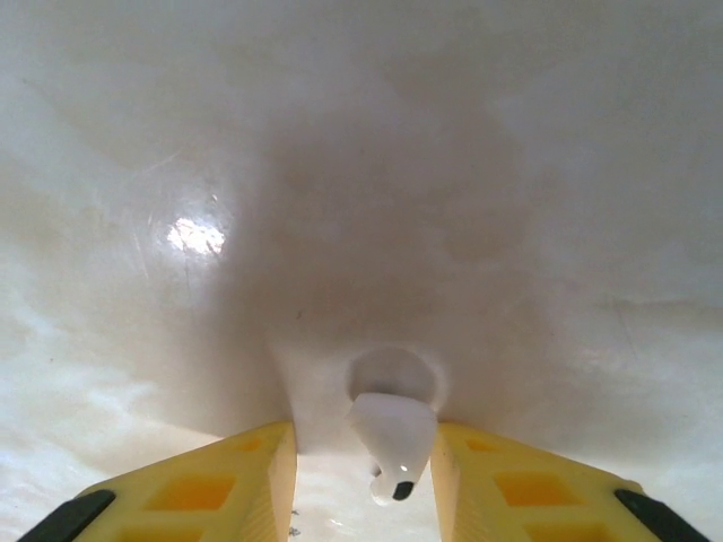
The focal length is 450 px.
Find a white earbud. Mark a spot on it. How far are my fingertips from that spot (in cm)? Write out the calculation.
Where the fingertips would meet: pixel (364, 443), depth ~ 9.3 cm
White earbud: pixel (395, 426), depth ~ 8.0 cm
Ahead = object depth - fingertip depth = 8.0 - 9.3 = -1.3 cm
Right of the fingertips ~ 0.6 cm
Down from the fingertips ~ -0.8 cm
Straight-line distance = sqrt(ahead**2 + right**2 + down**2) = sqrt((-1.3)**2 + 0.6**2 + (-0.8)**2) = 1.6 cm
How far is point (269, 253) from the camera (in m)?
0.071
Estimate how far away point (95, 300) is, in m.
0.078
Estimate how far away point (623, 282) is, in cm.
7.1
